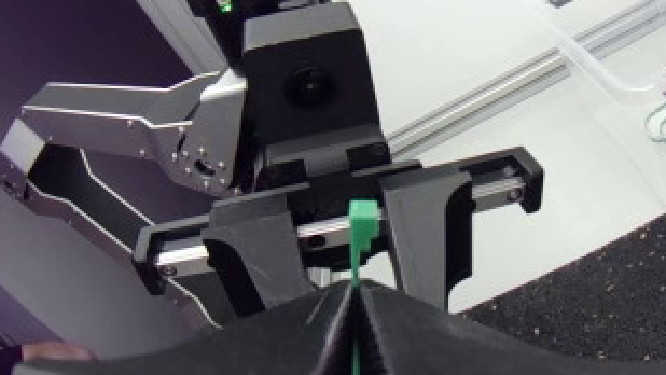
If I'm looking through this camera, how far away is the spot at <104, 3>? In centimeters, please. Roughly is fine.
195 cm.
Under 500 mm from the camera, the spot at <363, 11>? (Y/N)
N.
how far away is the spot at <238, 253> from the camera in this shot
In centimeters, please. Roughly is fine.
16 cm.
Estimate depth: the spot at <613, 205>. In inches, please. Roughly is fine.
19 in.
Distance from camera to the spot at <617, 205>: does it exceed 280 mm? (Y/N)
Y.
